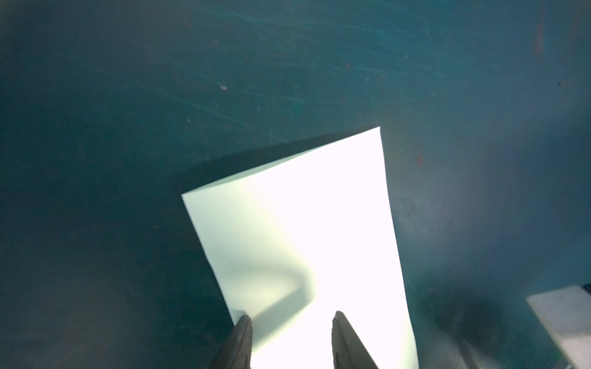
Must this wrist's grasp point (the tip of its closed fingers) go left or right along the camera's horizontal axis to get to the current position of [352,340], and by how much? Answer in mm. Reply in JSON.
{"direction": "right", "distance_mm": 22}

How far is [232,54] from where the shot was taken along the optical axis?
0.265ft

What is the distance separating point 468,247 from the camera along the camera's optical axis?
148mm

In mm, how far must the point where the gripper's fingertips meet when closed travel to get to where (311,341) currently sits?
29

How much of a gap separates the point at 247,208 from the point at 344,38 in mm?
86

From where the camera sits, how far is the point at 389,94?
0.109 m

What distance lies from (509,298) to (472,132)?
0.146 m

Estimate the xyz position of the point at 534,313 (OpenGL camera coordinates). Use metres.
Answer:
(0.232, -0.105, -0.197)

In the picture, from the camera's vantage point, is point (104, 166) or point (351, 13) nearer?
point (104, 166)

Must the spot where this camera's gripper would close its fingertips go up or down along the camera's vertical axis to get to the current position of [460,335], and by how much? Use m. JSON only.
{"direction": "down", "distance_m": 0.049}

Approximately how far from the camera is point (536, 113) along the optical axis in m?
0.157

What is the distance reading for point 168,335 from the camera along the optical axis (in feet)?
0.277

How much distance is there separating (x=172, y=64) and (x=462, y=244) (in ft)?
0.634

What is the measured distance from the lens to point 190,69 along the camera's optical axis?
77 mm

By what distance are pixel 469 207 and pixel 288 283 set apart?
13.5cm

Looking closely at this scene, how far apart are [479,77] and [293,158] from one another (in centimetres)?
13.5

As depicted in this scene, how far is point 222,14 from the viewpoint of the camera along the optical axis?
0.256ft

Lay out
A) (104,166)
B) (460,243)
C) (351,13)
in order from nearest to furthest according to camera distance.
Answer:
(104,166) → (351,13) → (460,243)

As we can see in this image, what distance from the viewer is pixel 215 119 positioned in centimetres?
8.1

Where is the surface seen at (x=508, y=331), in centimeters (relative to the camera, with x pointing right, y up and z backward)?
(19.3, -11.3, -18.3)

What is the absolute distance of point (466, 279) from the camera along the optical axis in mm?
152

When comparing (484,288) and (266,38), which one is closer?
(266,38)

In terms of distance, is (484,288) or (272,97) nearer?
(272,97)

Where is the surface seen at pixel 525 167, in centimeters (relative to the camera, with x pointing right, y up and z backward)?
(18.2, 2.1, -16.1)

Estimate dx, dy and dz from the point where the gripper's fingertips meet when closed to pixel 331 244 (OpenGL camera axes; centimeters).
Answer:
(2.1, 2.7, -1.3)

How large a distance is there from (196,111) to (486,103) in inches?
6.95

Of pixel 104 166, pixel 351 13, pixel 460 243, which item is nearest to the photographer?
pixel 104 166
